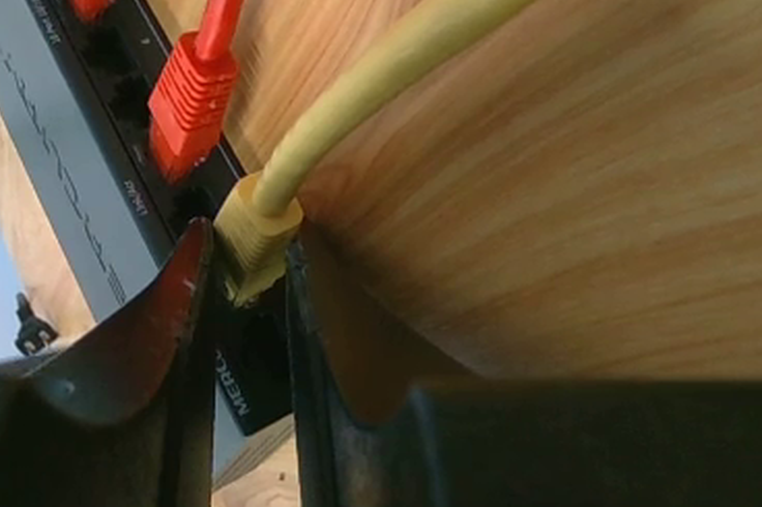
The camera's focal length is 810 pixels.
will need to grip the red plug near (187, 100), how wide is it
14 millimeters
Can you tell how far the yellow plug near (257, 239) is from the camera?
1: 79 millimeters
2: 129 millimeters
2: 129 millimeters
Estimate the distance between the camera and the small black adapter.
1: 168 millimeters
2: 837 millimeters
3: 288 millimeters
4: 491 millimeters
1: 168 millimeters
